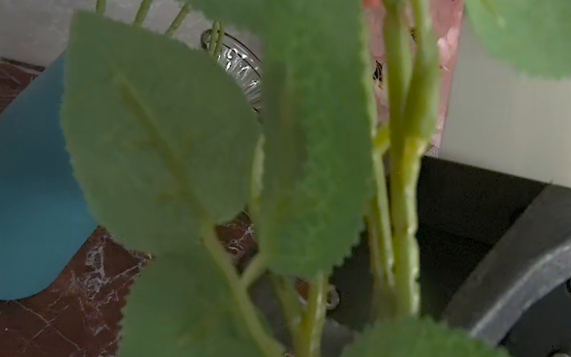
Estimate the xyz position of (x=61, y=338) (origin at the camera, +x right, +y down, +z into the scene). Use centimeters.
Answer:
(-18.8, 13.6, 47.5)

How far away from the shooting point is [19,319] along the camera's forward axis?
0.466 metres

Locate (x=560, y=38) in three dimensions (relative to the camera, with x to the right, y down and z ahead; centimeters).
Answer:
(4.0, -2.0, 6.8)

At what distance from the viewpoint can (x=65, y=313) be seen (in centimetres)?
49.3

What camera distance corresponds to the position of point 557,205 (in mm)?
109

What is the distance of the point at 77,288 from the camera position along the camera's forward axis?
20.38 inches

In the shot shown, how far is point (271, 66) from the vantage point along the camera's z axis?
0.232ft

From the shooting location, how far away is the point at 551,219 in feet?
0.339

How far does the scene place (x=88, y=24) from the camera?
88mm

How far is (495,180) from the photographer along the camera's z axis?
13.4 centimetres

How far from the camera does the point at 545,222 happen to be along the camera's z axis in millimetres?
103

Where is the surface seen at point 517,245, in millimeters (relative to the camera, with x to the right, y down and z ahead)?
(49, 13, 95)
